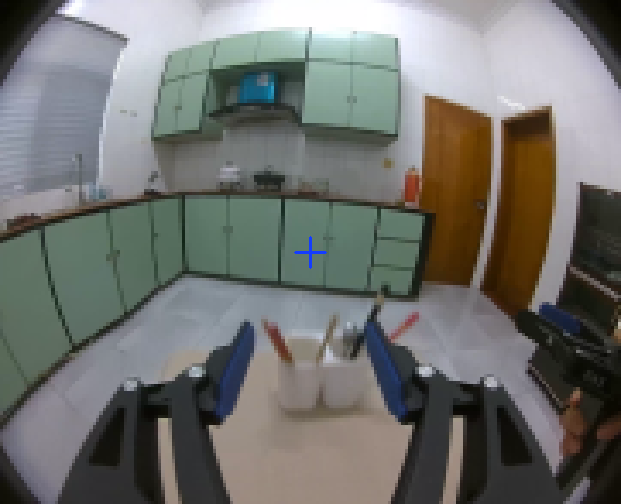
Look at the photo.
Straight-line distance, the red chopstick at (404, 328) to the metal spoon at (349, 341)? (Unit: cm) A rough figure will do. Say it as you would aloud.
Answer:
Eleven centimetres.
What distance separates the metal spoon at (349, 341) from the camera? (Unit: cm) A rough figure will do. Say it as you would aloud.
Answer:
Thirty-nine centimetres.
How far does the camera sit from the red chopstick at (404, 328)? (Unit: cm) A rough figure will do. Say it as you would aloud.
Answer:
Thirty centimetres.
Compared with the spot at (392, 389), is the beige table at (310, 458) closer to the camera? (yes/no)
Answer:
No.
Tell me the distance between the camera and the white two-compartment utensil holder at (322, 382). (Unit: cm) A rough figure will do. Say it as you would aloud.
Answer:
Thirty-four centimetres.
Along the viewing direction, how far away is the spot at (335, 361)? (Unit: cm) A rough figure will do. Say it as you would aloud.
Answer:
Thirty-two centimetres.
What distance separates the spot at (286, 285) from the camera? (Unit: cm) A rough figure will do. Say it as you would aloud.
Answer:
Two hundred two centimetres.
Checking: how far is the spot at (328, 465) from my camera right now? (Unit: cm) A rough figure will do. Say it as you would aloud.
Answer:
Twenty-five centimetres.
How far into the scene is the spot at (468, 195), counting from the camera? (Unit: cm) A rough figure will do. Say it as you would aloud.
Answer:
Two hundred six centimetres.
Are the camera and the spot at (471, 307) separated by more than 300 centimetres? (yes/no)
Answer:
No.
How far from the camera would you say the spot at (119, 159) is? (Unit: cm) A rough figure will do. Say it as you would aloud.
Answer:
One hundred forty-five centimetres.
